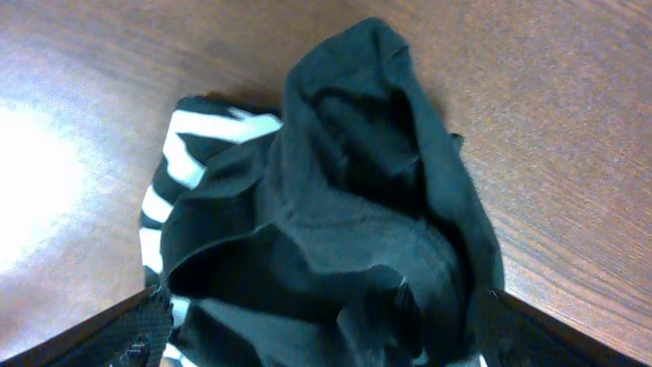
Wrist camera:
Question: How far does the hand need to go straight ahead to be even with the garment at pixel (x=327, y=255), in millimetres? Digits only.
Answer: 44

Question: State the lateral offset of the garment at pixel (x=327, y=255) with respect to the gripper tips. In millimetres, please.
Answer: right by 2

